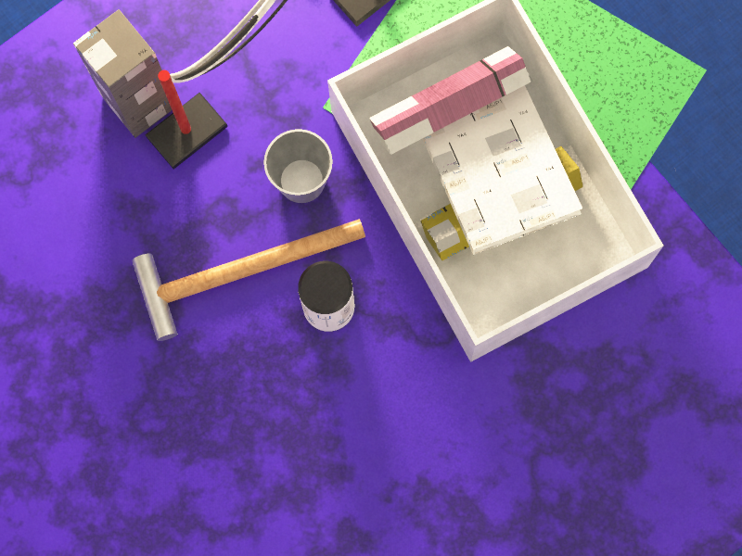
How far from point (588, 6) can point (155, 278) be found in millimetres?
678

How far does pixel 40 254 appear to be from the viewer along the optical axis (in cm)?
204.5

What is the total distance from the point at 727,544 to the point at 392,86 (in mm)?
726

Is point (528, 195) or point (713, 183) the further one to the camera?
point (713, 183)

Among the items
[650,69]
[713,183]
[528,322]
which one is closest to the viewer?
[528,322]

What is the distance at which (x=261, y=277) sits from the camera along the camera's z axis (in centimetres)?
203.5

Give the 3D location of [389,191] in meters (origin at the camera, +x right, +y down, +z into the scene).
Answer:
(0.022, -0.106, 1.936)

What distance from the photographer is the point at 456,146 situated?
197.9cm

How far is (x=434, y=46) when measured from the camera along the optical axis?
2030mm

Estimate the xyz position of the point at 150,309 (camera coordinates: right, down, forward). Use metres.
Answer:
(-0.279, 0.039, 2.004)

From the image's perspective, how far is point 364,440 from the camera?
198.8 cm

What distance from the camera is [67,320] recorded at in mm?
2026

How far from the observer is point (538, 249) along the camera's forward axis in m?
2.034

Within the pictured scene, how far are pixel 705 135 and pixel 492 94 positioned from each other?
3.394 feet

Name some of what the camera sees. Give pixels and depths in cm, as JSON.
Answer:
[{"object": "book", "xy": [502, 172], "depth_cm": 196.4}, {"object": "hammer", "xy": [228, 272], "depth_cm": 201.1}]

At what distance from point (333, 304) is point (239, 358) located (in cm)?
17.9

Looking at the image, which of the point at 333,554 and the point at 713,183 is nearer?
the point at 333,554

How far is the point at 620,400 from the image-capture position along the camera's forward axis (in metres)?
1.995
